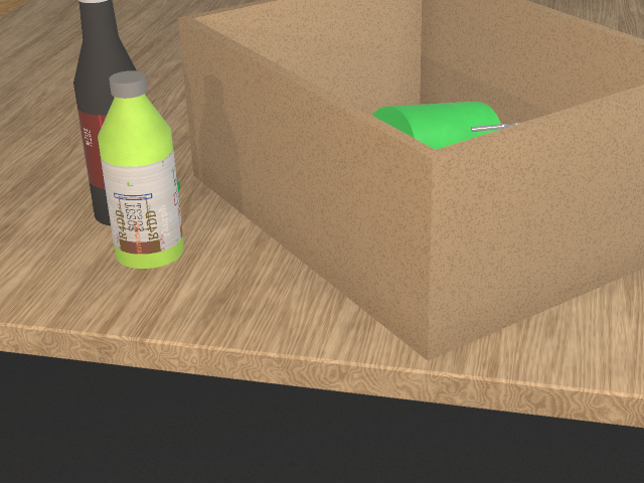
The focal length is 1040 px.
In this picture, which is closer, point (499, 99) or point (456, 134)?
point (456, 134)

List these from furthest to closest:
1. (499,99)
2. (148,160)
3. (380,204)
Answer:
(499,99), (148,160), (380,204)

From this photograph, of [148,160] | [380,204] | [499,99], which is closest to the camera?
[380,204]

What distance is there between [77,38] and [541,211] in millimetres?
914

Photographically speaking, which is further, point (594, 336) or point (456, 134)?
point (456, 134)

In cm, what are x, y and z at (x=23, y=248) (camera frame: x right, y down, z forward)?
(-27.8, 0.6, 96.4)

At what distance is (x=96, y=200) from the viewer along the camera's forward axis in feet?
3.254

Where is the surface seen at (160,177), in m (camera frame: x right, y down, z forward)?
(-0.139, -0.055, 0.890)

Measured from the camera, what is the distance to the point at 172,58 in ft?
4.618

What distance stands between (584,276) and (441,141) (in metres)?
0.169

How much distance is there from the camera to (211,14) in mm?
1011

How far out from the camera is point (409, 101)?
1195 millimetres

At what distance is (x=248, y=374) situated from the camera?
821mm

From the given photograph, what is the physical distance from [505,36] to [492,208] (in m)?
0.342

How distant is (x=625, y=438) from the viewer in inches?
83.76

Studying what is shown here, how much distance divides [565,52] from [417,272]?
1.093ft

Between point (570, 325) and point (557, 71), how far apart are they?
28.6 centimetres

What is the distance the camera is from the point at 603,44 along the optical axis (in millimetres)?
936

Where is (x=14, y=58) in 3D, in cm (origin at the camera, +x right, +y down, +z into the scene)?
(-42.4, -25.2, 142.7)

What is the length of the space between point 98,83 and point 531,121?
1.295ft

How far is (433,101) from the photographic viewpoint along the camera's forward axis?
1.182 metres

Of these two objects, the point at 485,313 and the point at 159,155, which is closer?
the point at 485,313

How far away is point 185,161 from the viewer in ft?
3.672
